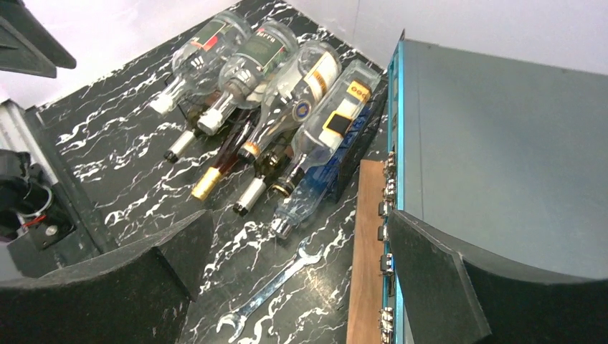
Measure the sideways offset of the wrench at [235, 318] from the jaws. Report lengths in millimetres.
112 millimetres to the left.
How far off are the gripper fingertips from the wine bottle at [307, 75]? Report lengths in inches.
~16.1 inches.
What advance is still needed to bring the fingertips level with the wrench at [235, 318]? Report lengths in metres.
~0.068 metres.
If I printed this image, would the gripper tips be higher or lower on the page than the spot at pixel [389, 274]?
Higher.
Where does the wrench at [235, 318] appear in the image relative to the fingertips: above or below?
Below.
